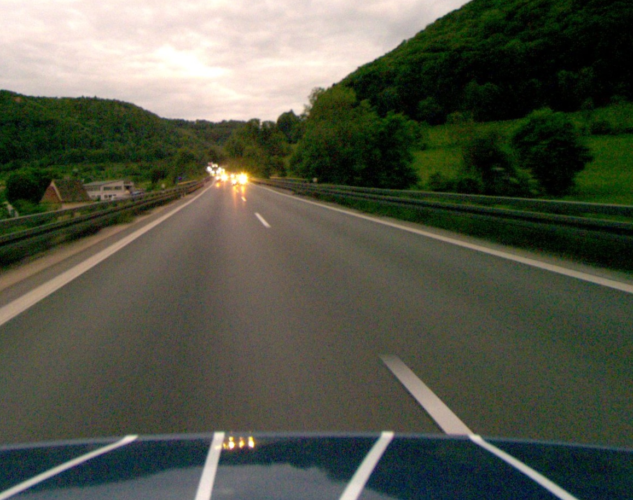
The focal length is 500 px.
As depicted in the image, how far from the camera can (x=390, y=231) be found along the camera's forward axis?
1598 centimetres

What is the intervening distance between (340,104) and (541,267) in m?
58.6

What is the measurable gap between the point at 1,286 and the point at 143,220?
12414mm

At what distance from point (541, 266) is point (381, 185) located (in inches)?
2189

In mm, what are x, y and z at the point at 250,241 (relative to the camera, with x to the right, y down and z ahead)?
(-1936, -241, 14250)

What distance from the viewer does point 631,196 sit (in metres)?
87.9

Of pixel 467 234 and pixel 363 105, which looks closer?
pixel 467 234

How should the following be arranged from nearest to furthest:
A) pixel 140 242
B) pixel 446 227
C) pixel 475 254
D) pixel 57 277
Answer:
pixel 57 277, pixel 475 254, pixel 140 242, pixel 446 227

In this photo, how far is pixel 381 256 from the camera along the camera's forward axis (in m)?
11.4

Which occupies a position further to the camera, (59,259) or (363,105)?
(363,105)

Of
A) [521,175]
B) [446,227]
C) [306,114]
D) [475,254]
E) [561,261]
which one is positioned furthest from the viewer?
[521,175]

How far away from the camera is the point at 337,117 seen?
66.3 meters

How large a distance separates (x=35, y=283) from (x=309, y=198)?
29.1 meters

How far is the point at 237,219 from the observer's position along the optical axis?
21.7 m

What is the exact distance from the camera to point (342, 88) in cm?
7181

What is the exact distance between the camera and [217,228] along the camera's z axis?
16.1 metres

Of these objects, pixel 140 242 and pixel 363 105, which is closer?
pixel 140 242

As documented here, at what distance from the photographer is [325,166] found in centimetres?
6532

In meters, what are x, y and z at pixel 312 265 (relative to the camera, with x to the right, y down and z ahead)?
(-0.16, 0.29, 10.19)

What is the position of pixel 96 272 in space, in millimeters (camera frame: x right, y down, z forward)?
(-4151, 454, 8923)

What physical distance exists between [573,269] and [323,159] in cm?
5792

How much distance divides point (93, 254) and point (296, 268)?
4.97 m

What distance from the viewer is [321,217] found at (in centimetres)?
2119
